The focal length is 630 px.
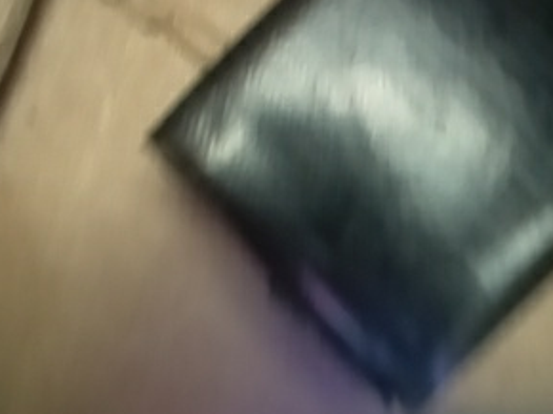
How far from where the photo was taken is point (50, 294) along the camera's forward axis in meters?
0.082

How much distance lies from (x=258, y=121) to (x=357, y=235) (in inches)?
0.59

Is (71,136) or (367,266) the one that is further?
(71,136)

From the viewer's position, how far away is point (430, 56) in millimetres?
63

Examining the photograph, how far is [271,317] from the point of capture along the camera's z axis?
8.3cm

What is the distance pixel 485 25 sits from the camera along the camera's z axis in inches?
2.50

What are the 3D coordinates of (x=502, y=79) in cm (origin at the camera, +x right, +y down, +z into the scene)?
(2.3, -1.3, 6.3)

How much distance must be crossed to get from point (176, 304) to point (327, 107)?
3.5 centimetres

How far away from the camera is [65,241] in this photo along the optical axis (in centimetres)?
8.3

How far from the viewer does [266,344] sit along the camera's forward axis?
8.2 cm

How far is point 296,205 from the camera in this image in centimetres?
6.2

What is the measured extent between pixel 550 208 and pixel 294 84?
0.094ft

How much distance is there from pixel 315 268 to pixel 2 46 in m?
0.049

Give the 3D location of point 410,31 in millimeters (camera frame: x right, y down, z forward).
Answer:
(13, -18, 64)

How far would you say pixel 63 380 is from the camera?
0.269 ft

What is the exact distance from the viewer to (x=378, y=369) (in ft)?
0.200

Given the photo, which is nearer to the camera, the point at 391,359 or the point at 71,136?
the point at 391,359

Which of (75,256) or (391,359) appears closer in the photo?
(391,359)

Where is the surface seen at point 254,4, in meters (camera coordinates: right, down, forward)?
(-0.003, -0.026, 0.084)
